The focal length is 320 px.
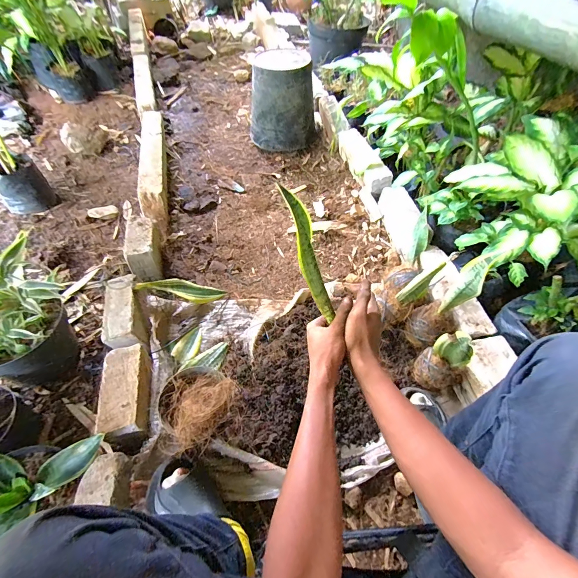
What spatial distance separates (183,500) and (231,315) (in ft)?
1.549

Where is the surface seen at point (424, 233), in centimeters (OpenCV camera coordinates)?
(40.0, -16.4, 94.7)

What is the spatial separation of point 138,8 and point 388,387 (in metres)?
2.769

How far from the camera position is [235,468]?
66.3 cm

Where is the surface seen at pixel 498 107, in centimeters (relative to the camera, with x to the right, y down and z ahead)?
(54.8, -47.4, 83.7)

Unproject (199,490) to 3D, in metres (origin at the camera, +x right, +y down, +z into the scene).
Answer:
(-0.167, 0.373, 0.594)

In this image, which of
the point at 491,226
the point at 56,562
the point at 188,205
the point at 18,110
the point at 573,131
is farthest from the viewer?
the point at 18,110

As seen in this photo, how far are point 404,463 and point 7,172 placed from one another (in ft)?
4.540

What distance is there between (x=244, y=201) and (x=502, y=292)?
0.943 meters

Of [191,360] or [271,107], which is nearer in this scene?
[191,360]

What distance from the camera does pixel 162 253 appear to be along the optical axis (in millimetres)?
995

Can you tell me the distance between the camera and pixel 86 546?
22.1 cm

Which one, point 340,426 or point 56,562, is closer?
point 56,562

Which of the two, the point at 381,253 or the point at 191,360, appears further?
the point at 381,253

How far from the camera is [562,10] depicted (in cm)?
44.2

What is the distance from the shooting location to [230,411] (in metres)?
0.746

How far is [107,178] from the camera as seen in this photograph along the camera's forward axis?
4.354 feet

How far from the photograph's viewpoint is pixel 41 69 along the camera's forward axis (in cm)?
164.9

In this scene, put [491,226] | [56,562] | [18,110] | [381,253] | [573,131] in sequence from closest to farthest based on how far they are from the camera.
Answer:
[56,562] → [573,131] → [491,226] → [381,253] → [18,110]

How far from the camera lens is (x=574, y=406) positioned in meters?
0.312

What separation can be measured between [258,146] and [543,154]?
1154 millimetres

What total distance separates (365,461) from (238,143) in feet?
4.694

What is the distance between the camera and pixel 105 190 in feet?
4.184
